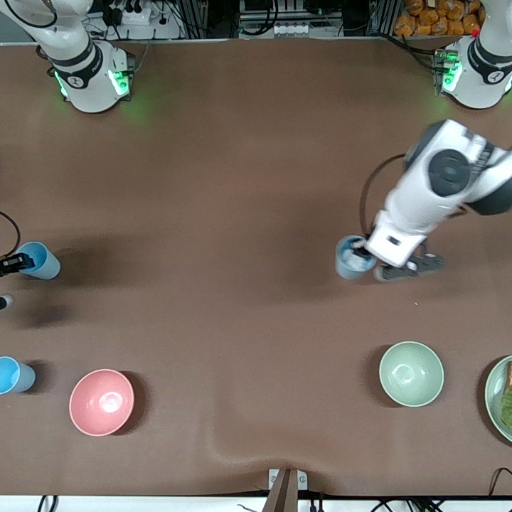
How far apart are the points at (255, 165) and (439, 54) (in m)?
0.587
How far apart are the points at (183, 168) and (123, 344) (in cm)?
46.5
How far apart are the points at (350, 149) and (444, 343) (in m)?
0.537
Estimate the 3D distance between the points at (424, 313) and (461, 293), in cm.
10.3
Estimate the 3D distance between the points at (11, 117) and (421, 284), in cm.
116.9
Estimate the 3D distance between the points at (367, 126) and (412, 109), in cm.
13.4
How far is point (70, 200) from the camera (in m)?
1.191
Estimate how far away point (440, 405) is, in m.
0.998
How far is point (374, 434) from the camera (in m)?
0.984
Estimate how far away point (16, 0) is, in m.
0.948
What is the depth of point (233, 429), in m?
0.993
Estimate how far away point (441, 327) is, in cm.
105.8
